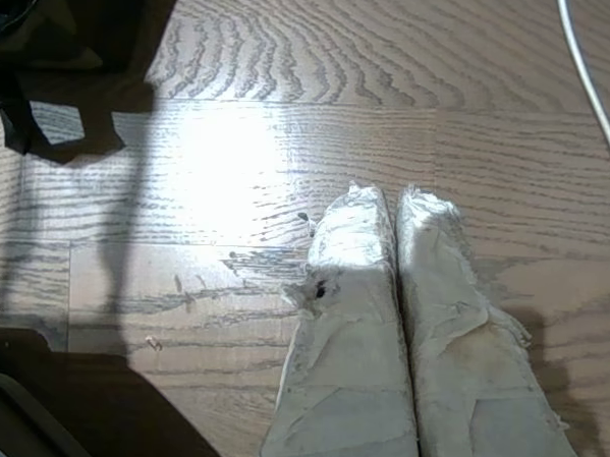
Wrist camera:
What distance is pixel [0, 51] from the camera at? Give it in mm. 477
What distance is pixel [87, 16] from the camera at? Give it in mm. 512
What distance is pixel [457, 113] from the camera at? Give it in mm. 592
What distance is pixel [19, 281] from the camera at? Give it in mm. 610
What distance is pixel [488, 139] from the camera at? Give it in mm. 589
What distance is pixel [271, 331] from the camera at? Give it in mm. 596
